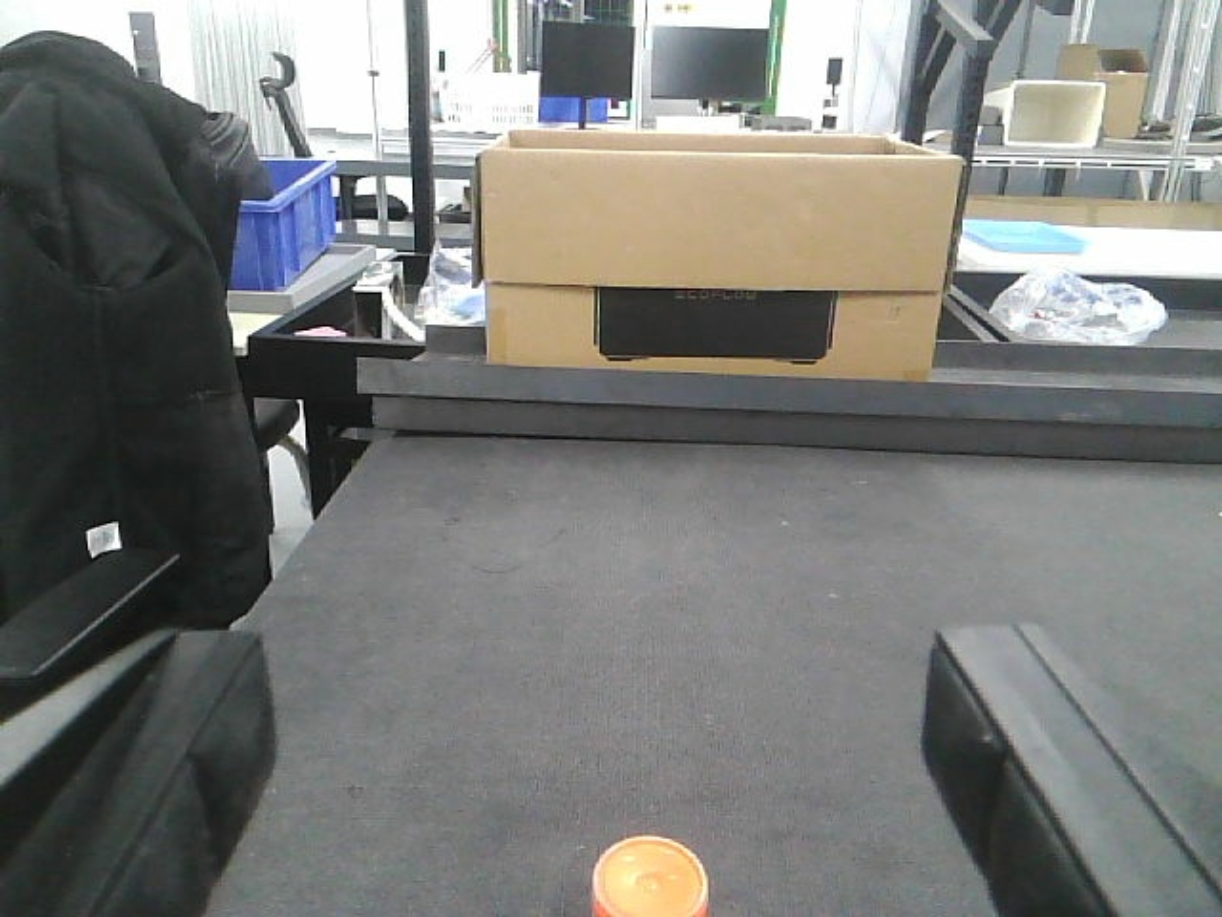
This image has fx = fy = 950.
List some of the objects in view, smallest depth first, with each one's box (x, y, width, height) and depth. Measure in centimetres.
cardboard box: [475, 130, 487, 250]; 91.5 cm
black jacket: [0, 32, 269, 595]; 97.8 cm
blue plastic crate: [229, 159, 107, 131]; 147.3 cm
clear plastic bag: [420, 246, 65, 81]; 149.2 cm
clear plastic bag: [989, 269, 178, 77]; 162.5 cm

